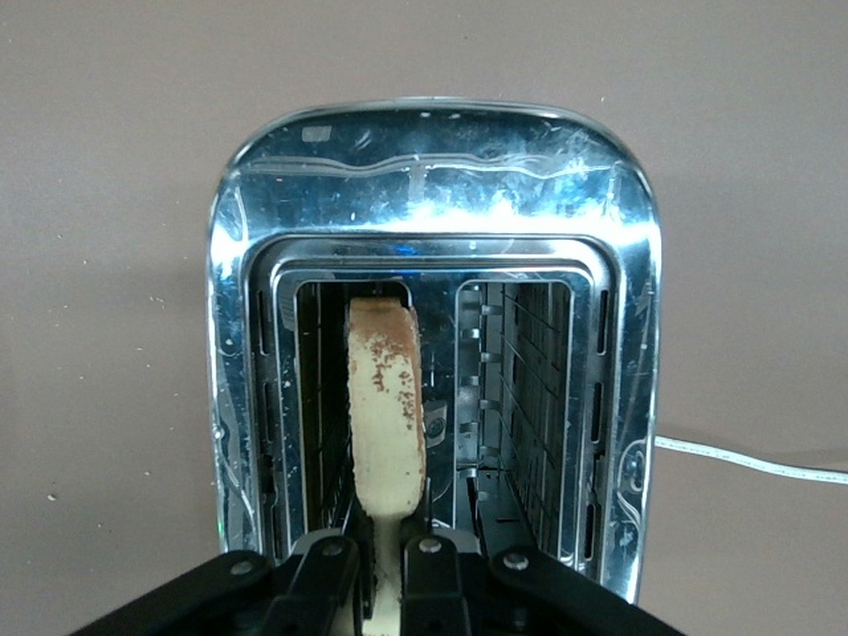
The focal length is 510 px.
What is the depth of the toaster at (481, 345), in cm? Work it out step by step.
True size ≈ 14.7 cm
Edge pixels: (208, 325), (656, 358)
Size in the image = √((656 - 208)² + (358 - 325)²) = 449 px
Depth = focal length × true size / size in the image = 510 × 14.7 / 449 = 16.7 cm
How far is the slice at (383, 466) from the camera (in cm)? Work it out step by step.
True size ≈ 1.9 cm
Edge pixels: (354, 468), (424, 464)
Size in the image = √((424 - 354)² + (468 - 464)²) = 70 px
Depth = focal length × true size / size in the image = 510 × 1.9 / 70 = 13.8 cm
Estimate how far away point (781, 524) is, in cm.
37.1
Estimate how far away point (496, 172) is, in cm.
15.4
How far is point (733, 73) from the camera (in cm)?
32.2
